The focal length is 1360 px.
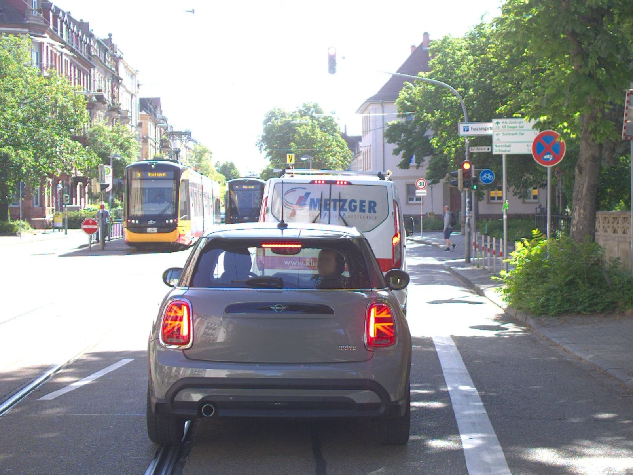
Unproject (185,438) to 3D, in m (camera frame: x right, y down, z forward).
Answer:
(-0.83, 1.27, 8.66)

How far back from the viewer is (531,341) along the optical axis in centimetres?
1721

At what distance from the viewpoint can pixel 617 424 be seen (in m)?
10.4

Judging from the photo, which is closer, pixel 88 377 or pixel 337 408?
pixel 337 408

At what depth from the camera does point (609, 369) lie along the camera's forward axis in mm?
14012

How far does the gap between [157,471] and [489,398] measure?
423 cm

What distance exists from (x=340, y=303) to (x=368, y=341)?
0.95 feet

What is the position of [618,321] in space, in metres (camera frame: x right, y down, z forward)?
(4.28, 1.18, 19.19)

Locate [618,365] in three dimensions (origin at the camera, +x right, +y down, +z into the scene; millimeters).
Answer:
(3153, 1329, 14143)

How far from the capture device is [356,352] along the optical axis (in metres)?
8.33

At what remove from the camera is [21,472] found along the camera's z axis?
7.93 m

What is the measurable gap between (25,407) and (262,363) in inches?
133

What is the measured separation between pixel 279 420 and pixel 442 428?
1.93 metres

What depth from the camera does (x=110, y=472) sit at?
26.1 ft

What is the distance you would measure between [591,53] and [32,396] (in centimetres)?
1194

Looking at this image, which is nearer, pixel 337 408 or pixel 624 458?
pixel 337 408

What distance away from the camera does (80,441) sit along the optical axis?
906cm

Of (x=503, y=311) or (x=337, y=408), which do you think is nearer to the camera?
(x=337, y=408)

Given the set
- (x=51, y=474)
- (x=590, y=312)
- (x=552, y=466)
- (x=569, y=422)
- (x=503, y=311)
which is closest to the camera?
(x=51, y=474)

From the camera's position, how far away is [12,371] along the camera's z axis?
1297 centimetres

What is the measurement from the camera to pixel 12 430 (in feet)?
31.2

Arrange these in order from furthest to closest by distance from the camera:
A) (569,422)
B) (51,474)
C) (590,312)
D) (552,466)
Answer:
1. (590,312)
2. (569,422)
3. (552,466)
4. (51,474)

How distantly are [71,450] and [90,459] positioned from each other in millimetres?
301
